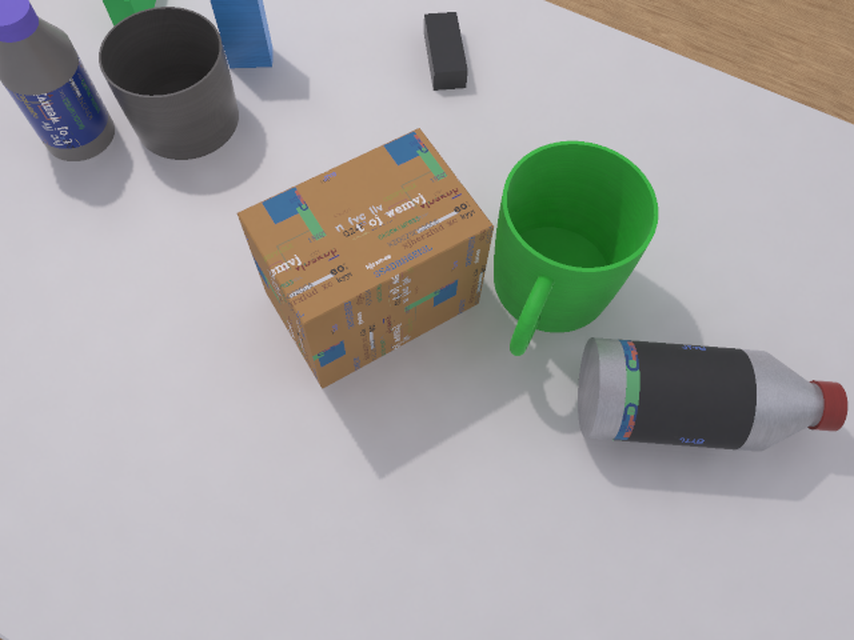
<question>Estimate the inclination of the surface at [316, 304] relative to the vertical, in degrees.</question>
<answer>about 90°</answer>
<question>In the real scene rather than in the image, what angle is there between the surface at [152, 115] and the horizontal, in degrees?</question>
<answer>about 89°</answer>
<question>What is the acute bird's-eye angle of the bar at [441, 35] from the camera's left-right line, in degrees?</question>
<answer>about 83°</answer>
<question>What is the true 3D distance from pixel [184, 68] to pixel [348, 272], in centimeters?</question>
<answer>about 28.0 cm</answer>
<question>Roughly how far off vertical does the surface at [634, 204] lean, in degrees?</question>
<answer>about 1°</answer>
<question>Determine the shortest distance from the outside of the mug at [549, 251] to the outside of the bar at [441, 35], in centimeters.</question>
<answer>about 13.7 cm</answer>
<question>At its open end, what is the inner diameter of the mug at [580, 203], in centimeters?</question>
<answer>about 8.6 cm</answer>
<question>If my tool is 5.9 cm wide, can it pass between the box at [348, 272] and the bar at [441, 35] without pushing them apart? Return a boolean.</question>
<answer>true</answer>
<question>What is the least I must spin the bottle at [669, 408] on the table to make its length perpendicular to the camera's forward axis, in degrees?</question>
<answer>about 4°</answer>
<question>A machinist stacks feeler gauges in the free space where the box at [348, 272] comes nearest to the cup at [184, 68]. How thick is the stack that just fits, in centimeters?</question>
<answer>about 12.5 cm</answer>
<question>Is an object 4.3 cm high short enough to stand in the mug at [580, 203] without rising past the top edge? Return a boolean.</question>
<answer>true</answer>
